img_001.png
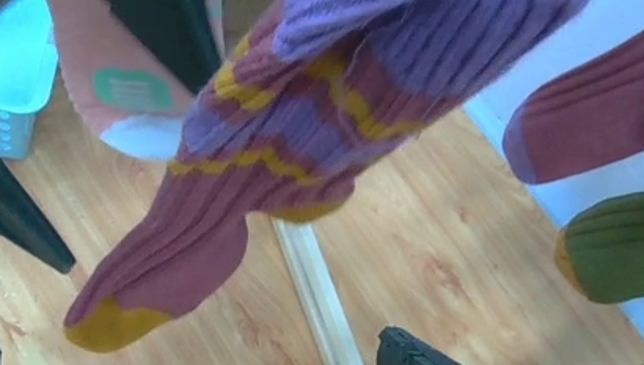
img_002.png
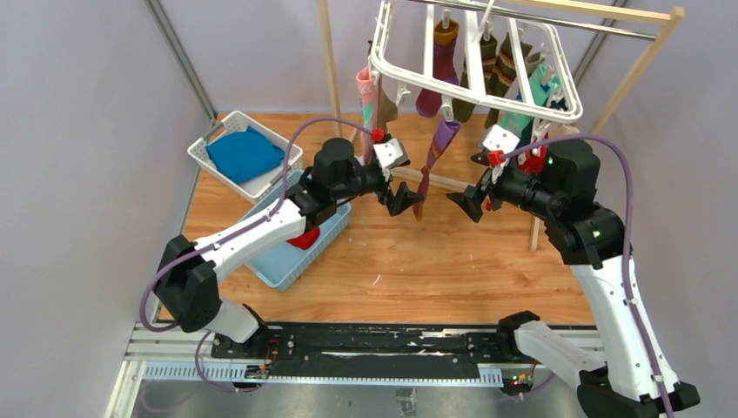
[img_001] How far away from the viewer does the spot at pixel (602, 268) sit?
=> About 0.492m.
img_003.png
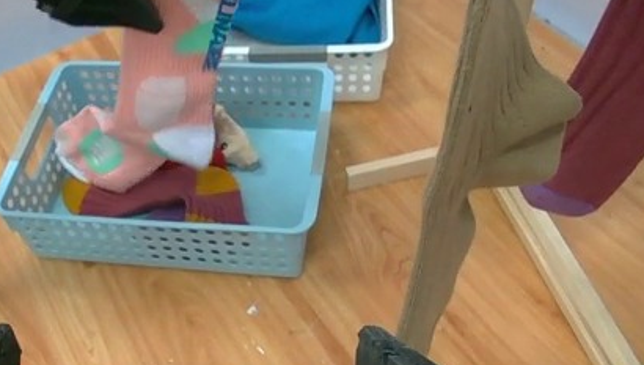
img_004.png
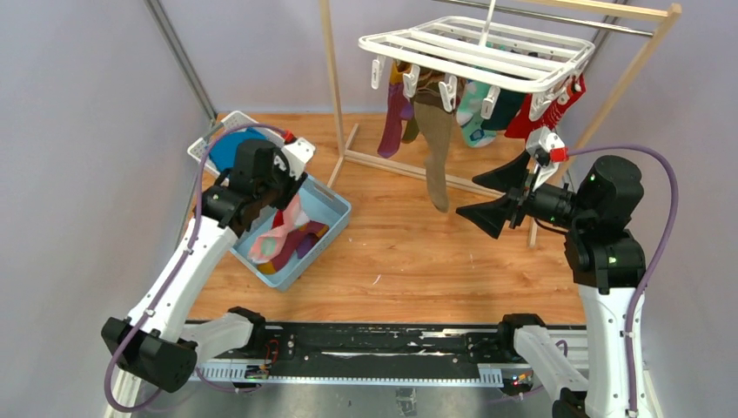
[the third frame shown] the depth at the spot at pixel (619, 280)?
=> 0.620m from the camera.
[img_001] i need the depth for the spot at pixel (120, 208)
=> That's 0.535m.
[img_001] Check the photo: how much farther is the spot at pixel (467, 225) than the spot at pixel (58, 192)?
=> Just about 0.150m.
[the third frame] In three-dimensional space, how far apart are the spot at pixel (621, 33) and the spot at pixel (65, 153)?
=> Straight line: 0.495m.
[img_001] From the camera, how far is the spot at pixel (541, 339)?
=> Maybe 0.641m.
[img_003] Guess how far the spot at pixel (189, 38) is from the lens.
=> Around 0.510m.
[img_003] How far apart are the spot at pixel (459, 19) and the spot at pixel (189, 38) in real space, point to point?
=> Looks like 0.450m.
